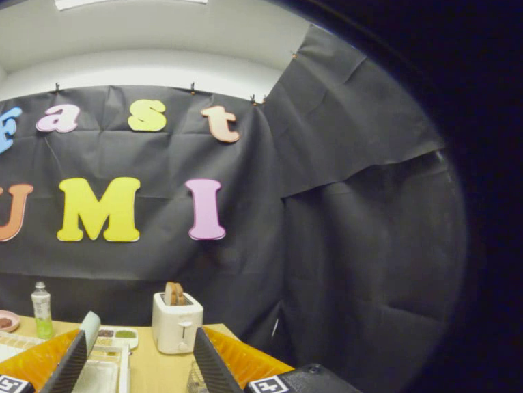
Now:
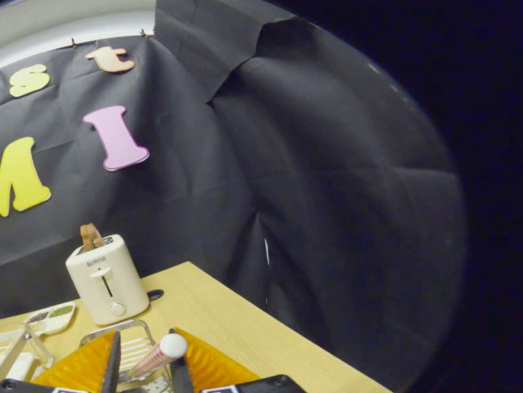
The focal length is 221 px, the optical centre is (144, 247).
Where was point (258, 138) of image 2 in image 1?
[305, 245]
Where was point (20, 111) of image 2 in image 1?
[132, 147]
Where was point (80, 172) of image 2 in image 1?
[168, 230]
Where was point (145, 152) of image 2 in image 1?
[222, 232]
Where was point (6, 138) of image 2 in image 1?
[115, 169]
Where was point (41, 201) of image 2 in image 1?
[129, 241]
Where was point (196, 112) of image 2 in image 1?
[270, 205]
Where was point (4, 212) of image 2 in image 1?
[93, 236]
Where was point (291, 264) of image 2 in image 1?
[286, 341]
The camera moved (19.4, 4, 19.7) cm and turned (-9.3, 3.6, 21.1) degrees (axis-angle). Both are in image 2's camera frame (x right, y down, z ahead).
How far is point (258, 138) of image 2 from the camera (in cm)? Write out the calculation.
In image 1: (305, 245)
Lens distortion: too large to triangulate
Estimated depth: about 56.1 cm
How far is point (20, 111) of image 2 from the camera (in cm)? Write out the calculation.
In image 1: (132, 147)
Lens distortion: too large to triangulate
Estimated depth: about 55.8 cm
